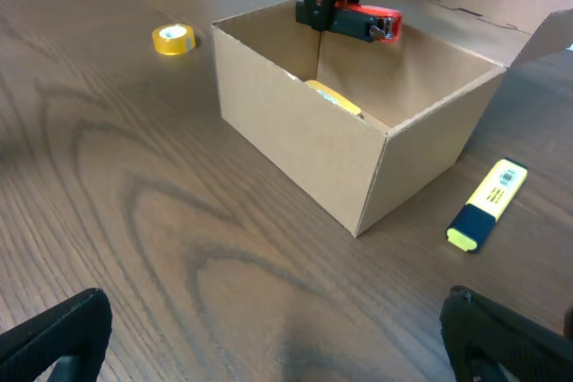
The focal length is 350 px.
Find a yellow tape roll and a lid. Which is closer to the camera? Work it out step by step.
Yellow tape roll: at (172, 36), depth ≈ 45.1 cm
Lid: at (488, 36), depth ≈ 28.3 cm
Comparison: 28.3 < 45.1
Closer: lid
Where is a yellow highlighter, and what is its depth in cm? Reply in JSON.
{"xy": [469, 229], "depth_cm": 25.3}
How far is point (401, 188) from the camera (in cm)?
26.4
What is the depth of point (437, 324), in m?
0.22
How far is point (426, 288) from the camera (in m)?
0.24
